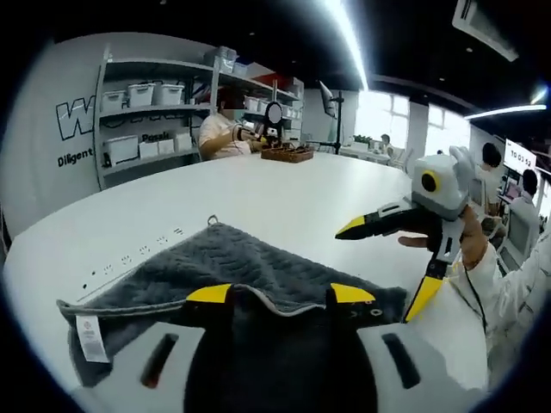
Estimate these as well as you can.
> Could you check if the person near (225, 129) is closer to the camera than 100 centimeters?
no
> Okay, the brown basket near (287, 153) versus the spot at pixel (160, 146): which one's closer to the camera?
the brown basket near (287, 153)
> Depth order question: does the grey towel near (215, 259) come after the white table near (284, 189) going away from the camera?
no
> If I'm looking through this camera, how far away is the spot at pixel (233, 186)? I need it in centimetres.
60.6 centimeters
> What is the distance between the camera and the spot at pixel (296, 120)? I need it in centimetres.
438.3 centimeters
> Checking: how far is the spot at pixel (396, 271) from my camera right now? I need it in centimetres.
24.9 centimeters
> camera distance: the spot at pixel (359, 203) less than the spot at pixel (171, 126)?
yes
